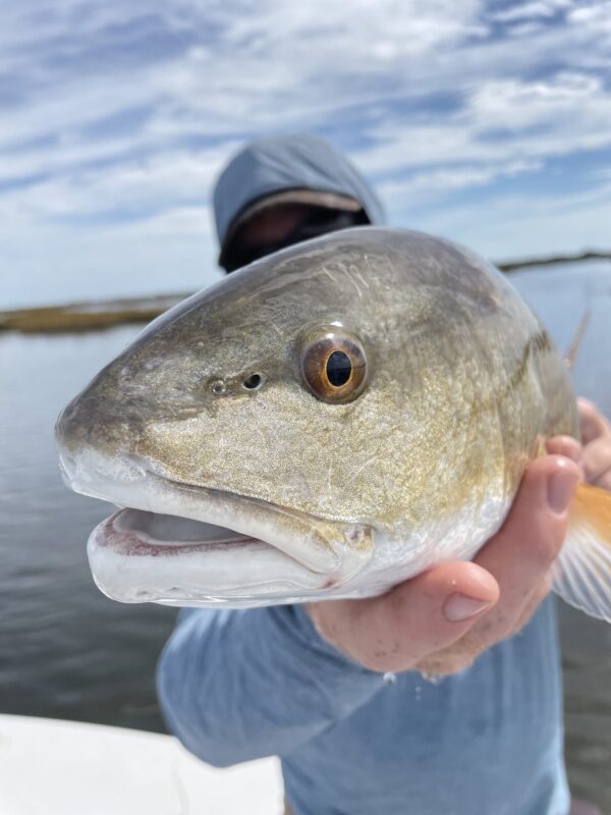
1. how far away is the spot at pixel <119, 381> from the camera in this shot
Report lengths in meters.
0.532 meters
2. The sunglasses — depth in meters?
1.054 meters
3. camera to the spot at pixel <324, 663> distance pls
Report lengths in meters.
0.735 meters
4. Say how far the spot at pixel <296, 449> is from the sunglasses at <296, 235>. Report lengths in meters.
0.556 meters
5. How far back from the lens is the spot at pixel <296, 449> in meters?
0.530 meters
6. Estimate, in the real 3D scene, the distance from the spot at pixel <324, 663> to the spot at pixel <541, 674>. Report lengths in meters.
0.272 meters
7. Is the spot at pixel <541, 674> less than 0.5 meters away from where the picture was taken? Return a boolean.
false
